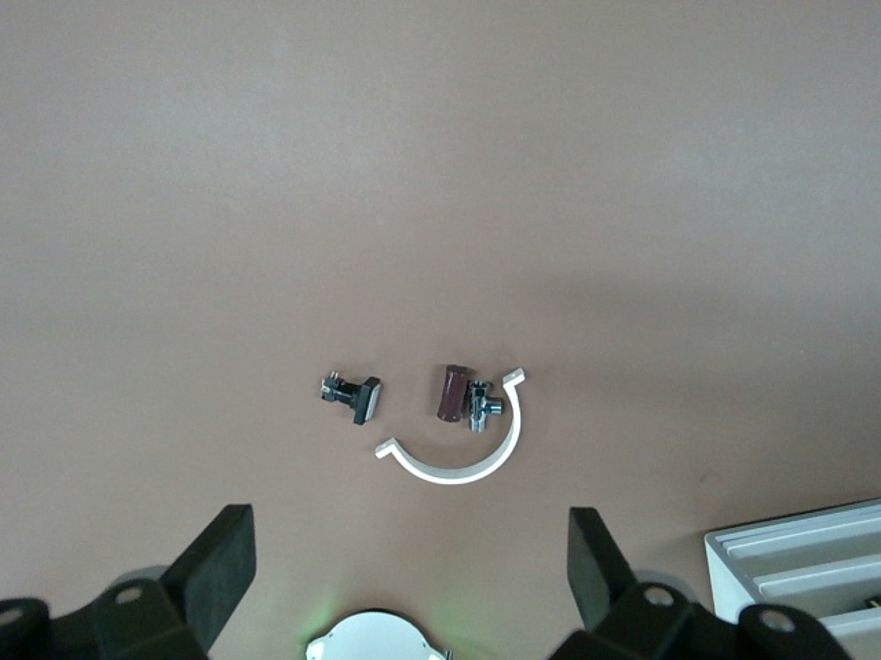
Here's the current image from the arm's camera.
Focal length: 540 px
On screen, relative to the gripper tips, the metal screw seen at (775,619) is lower.
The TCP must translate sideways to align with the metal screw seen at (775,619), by 70 mm to the right.
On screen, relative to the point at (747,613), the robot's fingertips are higher.
